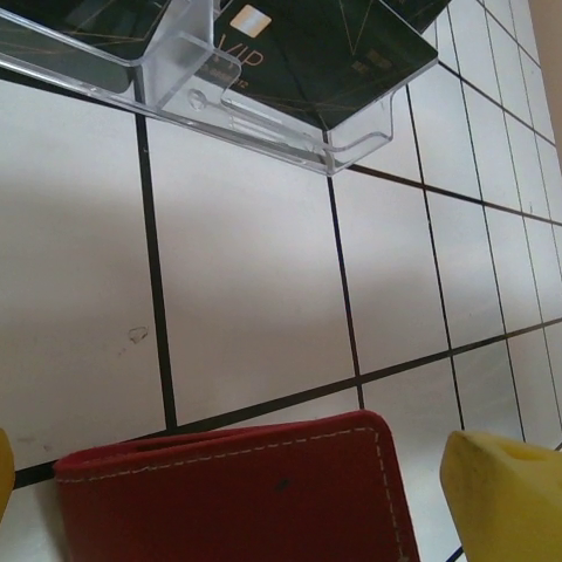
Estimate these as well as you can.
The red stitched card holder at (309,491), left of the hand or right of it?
right
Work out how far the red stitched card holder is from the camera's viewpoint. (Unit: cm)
9.4 centimetres
